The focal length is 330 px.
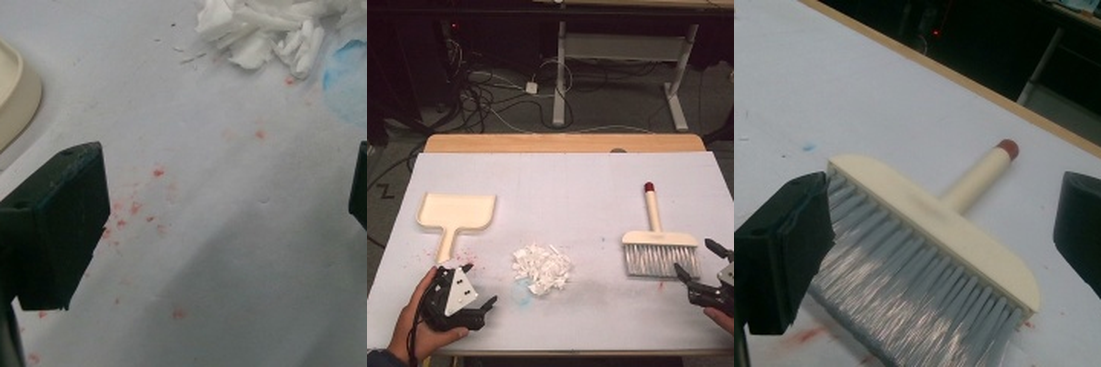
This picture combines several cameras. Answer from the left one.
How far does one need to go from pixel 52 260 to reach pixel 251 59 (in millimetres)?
124

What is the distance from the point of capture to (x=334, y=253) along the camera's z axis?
0.339 ft

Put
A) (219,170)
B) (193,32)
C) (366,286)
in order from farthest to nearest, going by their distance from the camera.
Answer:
(193,32), (219,170), (366,286)

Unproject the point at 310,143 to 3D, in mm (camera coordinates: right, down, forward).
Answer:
(49, -16, 124)

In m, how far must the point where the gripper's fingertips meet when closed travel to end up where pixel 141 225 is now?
0.05

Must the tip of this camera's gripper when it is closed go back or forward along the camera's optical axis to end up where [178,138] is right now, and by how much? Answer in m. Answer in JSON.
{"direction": "forward", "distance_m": 0.042}

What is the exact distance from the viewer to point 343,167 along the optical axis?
0.12 m

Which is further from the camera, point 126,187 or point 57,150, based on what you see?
point 57,150

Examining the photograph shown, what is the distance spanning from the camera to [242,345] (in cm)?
10.2

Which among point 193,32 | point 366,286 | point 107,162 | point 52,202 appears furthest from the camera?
point 193,32

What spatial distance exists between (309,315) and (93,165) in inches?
3.07

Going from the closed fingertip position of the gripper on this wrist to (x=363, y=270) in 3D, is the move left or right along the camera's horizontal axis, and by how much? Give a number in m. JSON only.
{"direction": "right", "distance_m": 0.041}

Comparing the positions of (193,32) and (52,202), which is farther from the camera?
(193,32)

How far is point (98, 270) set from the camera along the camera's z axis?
0.13 meters

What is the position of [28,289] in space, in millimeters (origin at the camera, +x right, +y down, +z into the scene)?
(-34, 23, 75)

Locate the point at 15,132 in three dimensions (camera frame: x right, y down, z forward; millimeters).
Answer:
(-90, -28, 188)

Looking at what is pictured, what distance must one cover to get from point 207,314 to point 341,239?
2.00 inches

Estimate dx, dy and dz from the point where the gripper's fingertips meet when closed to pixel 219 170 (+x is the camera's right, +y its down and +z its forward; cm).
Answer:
(0.0, -0.1, 2.7)

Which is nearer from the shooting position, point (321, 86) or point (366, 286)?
point (366, 286)

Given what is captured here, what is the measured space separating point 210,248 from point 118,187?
0.173 feet

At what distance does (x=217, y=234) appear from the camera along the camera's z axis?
0.12 meters

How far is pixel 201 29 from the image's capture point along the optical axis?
6.43 inches

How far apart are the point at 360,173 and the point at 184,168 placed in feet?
0.23

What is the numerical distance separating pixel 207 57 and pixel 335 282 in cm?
12.1

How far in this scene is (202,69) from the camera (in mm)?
164

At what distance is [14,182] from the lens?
17.5 cm

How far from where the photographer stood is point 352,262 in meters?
0.10
